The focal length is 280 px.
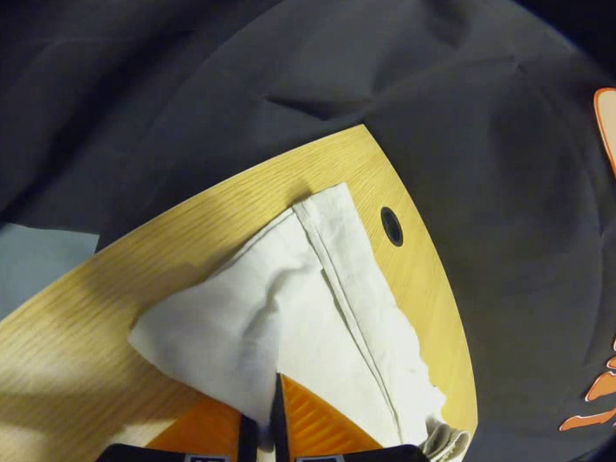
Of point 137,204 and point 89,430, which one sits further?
point 137,204

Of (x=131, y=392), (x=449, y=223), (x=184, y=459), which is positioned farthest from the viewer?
(x=449, y=223)

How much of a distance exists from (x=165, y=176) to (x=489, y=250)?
0.570m

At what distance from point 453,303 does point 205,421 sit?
531 mm

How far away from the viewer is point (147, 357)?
101 millimetres

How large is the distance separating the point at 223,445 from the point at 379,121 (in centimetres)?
47.7

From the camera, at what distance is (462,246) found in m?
0.441

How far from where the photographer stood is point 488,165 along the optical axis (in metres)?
0.348

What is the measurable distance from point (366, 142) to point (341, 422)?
41.4 centimetres

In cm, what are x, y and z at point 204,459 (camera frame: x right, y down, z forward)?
(-2.6, 7.2, 4.8)

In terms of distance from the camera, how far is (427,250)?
1.469ft

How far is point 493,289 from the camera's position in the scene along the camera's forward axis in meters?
0.430

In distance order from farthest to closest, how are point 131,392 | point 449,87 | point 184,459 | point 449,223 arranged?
point 449,223, point 449,87, point 131,392, point 184,459

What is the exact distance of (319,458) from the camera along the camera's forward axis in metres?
0.055

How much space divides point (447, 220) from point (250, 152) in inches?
13.63

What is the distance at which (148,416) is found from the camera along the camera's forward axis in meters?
0.086

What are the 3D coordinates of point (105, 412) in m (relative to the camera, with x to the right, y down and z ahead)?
(-0.088, 0.090, 0.072)

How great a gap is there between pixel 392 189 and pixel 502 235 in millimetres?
211

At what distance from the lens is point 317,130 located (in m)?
0.415

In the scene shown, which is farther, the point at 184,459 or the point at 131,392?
the point at 131,392

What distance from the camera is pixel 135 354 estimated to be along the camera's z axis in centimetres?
9.9

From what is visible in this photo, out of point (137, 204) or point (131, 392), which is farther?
point (137, 204)

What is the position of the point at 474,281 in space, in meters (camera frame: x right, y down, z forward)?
(0.321, 0.094, 0.453)
